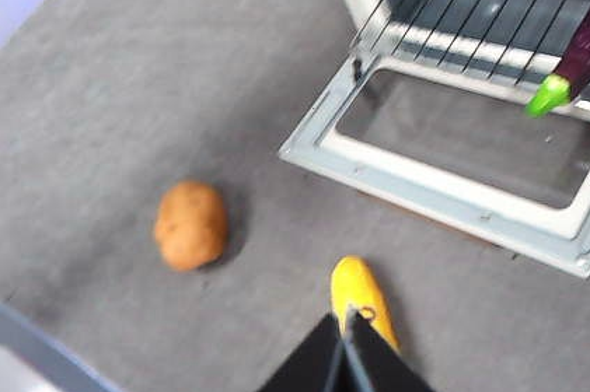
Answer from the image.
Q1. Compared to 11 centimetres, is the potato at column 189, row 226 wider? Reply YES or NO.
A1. NO

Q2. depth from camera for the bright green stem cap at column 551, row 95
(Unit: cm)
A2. 45.6

